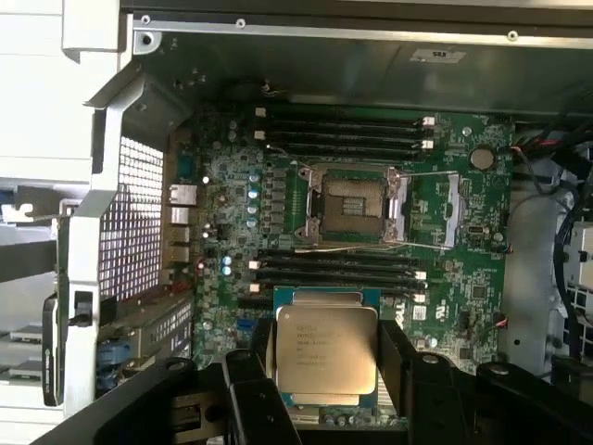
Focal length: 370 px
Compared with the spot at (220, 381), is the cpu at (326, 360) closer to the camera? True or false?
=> false
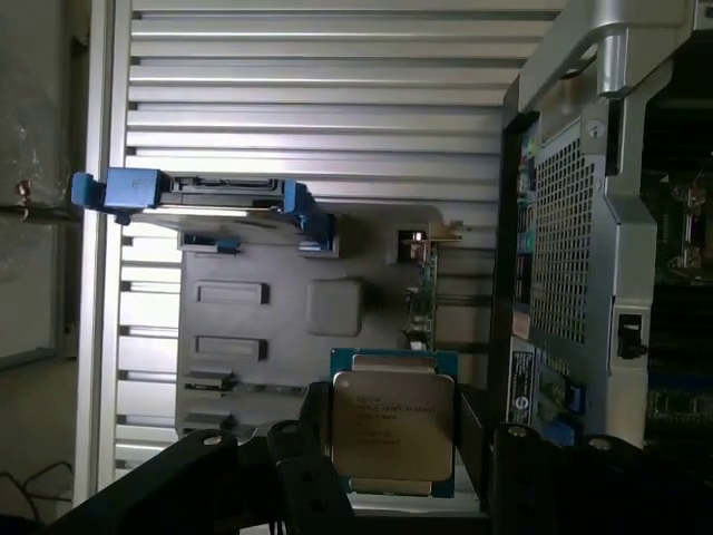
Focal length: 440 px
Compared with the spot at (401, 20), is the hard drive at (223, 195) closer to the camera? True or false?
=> true
